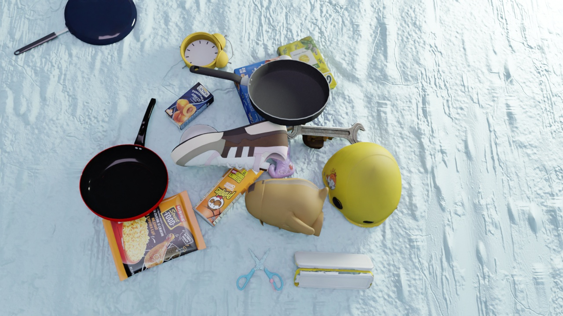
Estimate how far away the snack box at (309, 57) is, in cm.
119.5
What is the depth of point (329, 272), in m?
1.02
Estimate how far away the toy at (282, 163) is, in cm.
111.8
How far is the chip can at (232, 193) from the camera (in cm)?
106.2
